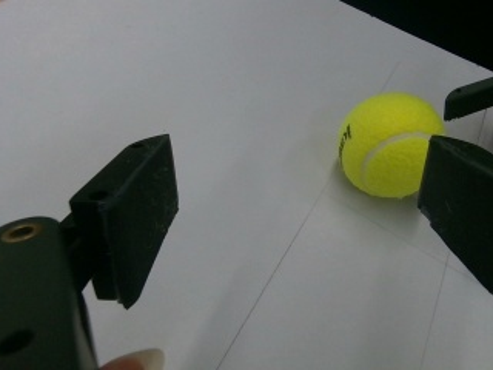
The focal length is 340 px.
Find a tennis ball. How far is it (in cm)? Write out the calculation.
Pixel: (389, 127)
Edge pixels: (365, 190), (408, 94)
Size in the image = √((408 − 365)² + (190 − 94)²) = 105 px
True size ≈ 6.2 cm
Distance = focal length × true size / size in the image = 340 × 6.2 / 105 = 20.1 cm
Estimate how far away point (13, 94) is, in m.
0.222
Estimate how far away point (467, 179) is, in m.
0.085
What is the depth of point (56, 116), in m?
0.218
